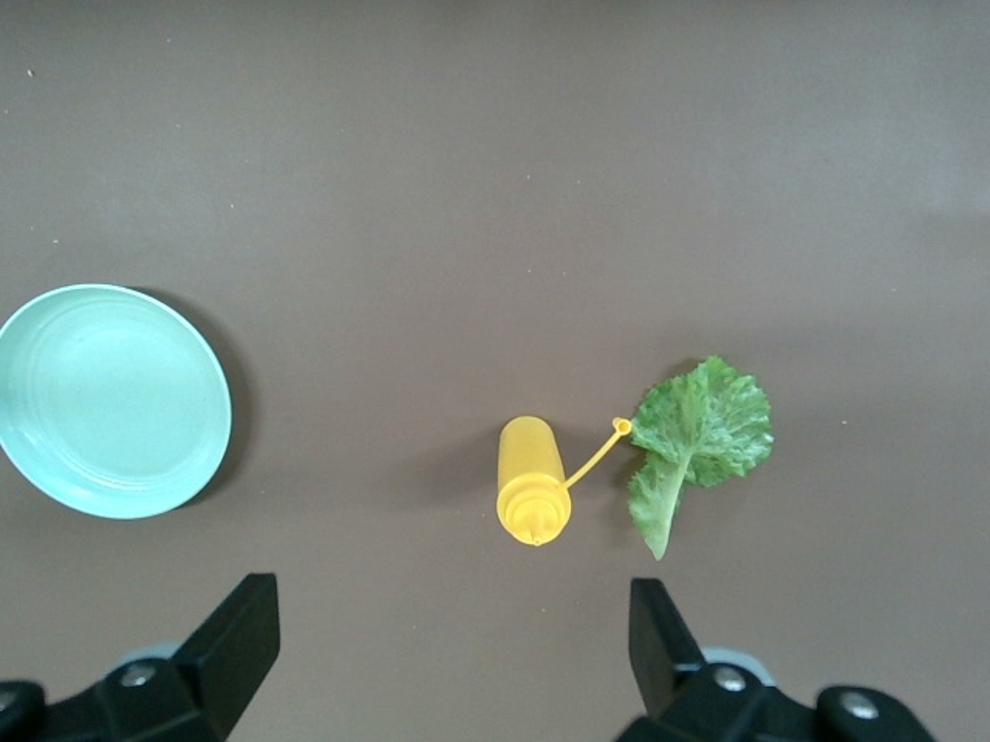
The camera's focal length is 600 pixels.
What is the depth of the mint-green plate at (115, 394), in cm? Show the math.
Real size ≈ 19.7 cm
Edges: (116, 286), (116, 517)
Size in pixels = 517 - 286 = 231 px
Distance from the camera = focal length × real size / size in pixels = 600 × 19.7 / 231 = 51.2 cm
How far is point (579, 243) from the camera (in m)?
0.486
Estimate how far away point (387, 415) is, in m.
0.515
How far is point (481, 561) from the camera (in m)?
0.544
